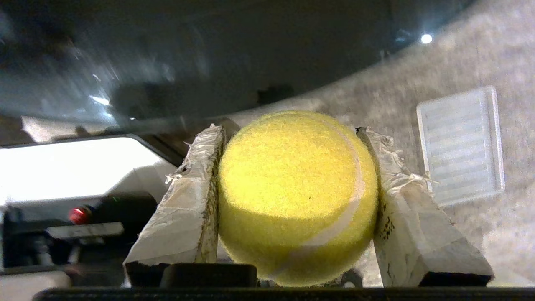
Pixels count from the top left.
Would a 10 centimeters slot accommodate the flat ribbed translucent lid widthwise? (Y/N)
N
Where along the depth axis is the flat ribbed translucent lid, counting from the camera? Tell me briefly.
Depth: 65.2 centimeters.
